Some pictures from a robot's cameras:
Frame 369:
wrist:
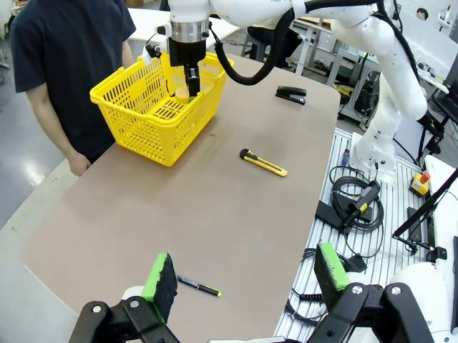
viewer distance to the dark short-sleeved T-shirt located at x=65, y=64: 60.6cm
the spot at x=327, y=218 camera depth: 78.6cm
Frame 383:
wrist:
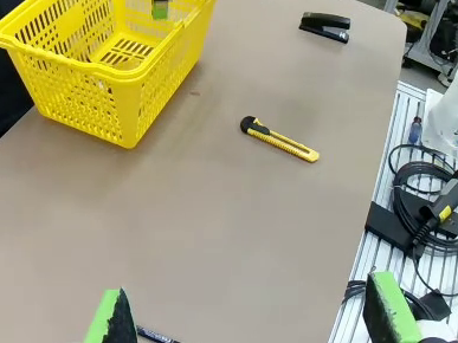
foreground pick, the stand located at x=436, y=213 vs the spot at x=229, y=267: the spot at x=229, y=267
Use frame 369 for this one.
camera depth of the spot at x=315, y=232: 75.9cm
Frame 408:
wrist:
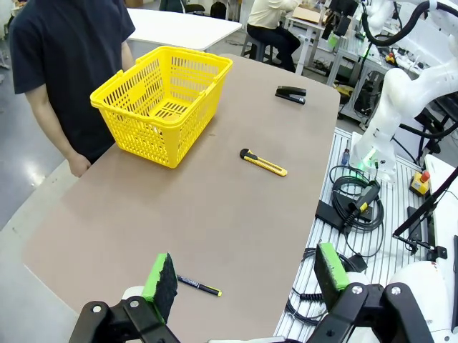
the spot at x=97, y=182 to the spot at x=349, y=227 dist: 77.2cm
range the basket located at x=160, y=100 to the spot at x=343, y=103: 225.2cm
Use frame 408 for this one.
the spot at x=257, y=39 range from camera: 241.6cm
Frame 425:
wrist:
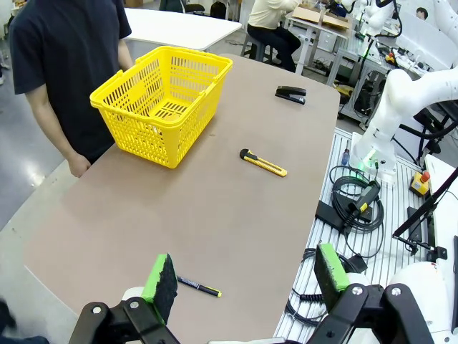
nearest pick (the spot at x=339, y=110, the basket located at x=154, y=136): the basket located at x=154, y=136
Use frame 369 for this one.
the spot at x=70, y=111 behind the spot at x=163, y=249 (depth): 19.2cm
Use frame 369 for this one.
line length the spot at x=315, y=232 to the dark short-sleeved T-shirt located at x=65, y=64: 91.8cm
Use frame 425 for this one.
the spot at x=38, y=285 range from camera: 114.5cm
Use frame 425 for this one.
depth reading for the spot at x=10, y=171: 169.3cm
